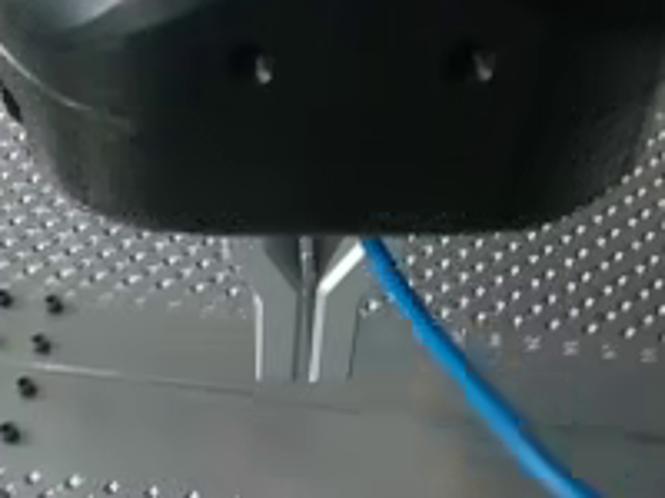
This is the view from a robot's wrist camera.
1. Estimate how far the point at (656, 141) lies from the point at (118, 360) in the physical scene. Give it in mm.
It comes to 390 mm.
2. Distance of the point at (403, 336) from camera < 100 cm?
Yes.
